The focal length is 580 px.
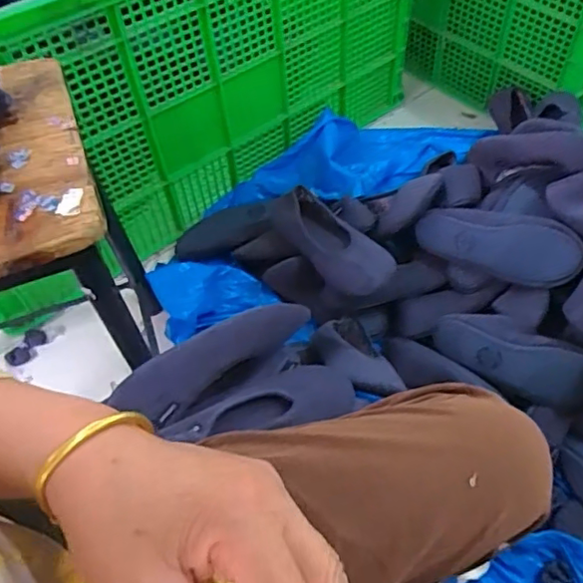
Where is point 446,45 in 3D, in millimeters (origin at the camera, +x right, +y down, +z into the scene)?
(375, -594, 1326)

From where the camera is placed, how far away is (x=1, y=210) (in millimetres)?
533

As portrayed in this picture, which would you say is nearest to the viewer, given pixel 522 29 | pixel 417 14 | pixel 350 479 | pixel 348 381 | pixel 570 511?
pixel 350 479

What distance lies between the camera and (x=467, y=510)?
0.409 m

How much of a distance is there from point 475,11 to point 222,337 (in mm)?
988

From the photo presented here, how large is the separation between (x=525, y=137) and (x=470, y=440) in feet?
2.158

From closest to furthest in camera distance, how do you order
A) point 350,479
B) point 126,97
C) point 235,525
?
point 235,525, point 350,479, point 126,97

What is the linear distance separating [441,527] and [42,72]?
24.25 inches

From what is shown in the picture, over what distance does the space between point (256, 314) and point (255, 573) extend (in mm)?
486

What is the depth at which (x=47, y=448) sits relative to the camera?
0.869ft

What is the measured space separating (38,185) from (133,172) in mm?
481

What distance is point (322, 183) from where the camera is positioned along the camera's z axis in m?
1.116

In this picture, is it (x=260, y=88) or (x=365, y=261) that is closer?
(x=365, y=261)

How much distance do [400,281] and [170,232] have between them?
1.608ft

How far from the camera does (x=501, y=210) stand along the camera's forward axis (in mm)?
934

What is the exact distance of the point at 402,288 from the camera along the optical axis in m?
0.981

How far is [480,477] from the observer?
0.415 meters

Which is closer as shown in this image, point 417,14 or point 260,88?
point 260,88

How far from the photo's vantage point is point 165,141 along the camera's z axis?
1011mm

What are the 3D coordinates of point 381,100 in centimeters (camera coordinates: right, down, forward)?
(21.5, -45.8, 133.6)

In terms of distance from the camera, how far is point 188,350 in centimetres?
68.1

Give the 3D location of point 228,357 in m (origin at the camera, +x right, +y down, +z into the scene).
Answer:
(-0.072, 0.075, 0.691)
